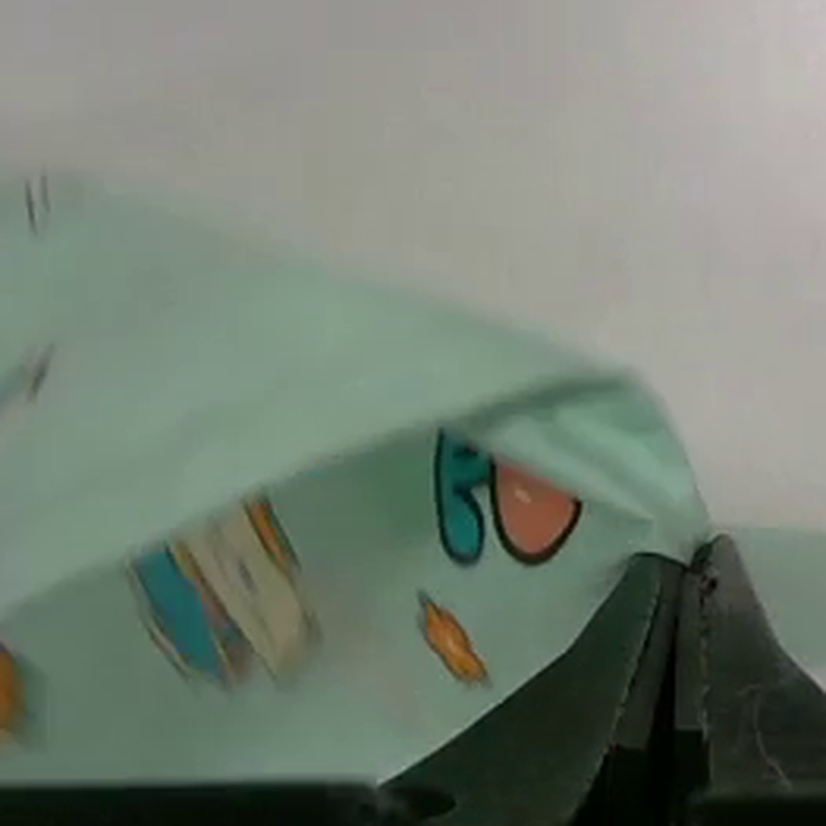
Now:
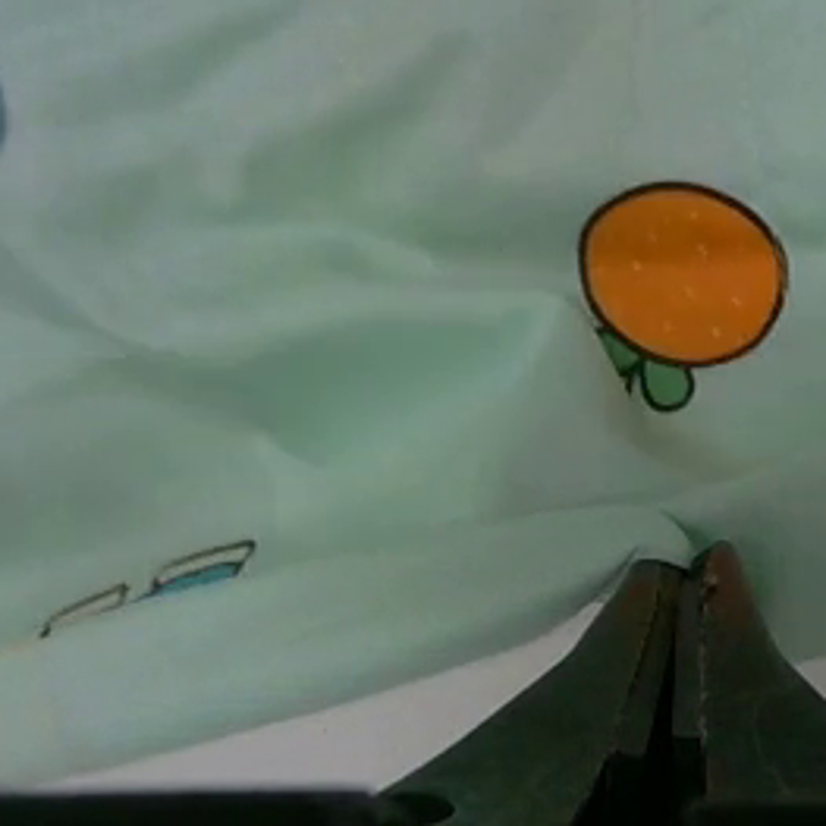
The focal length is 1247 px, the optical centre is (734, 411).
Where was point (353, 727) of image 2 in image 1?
hidden
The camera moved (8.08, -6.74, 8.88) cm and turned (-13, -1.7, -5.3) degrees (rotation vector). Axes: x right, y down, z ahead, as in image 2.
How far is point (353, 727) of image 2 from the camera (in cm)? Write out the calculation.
Match in image 1: hidden, so can't triangulate
Depth ≈ 23.3 cm
